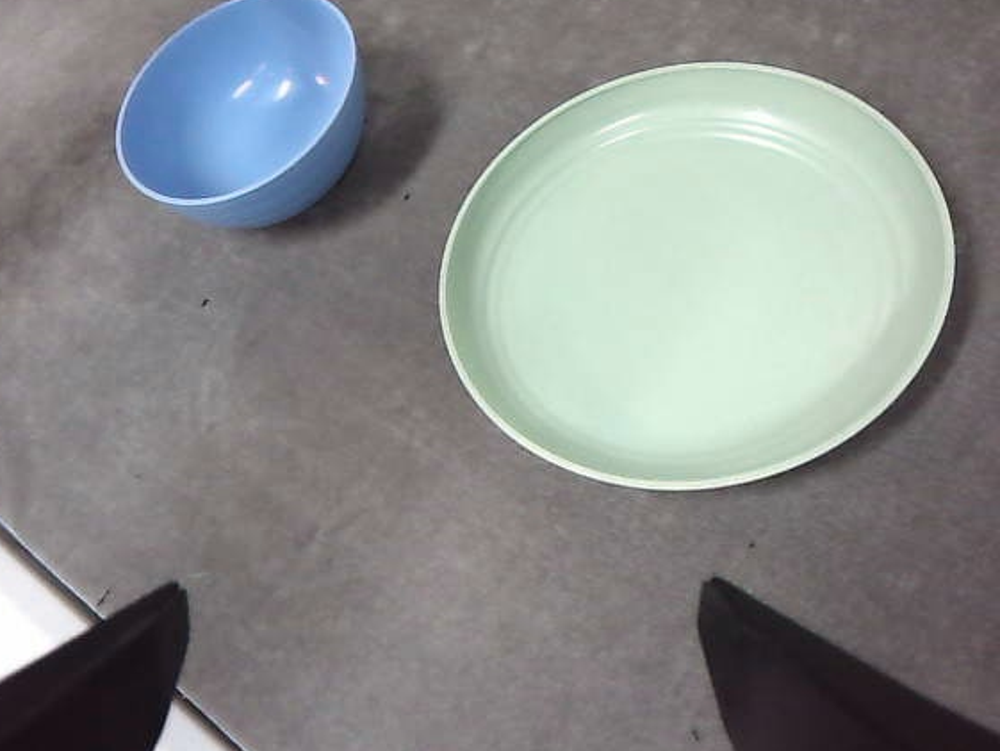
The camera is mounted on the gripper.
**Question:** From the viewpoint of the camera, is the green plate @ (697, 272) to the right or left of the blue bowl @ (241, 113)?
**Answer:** right

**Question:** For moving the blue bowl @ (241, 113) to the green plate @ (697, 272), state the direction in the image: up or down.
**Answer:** down

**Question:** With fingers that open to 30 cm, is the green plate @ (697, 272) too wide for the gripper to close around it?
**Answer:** no

